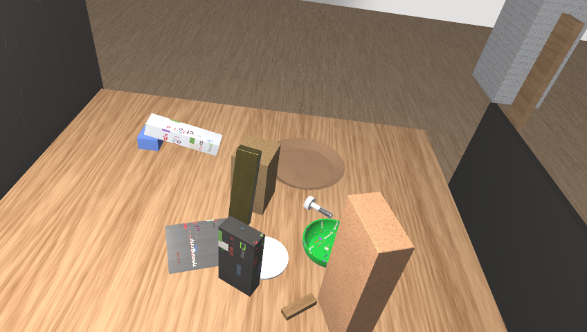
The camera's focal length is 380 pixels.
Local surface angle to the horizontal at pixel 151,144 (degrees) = 90
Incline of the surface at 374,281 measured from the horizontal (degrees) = 90
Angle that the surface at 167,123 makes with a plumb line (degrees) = 77
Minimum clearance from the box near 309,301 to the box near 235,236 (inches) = 2
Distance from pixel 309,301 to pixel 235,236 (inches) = 7
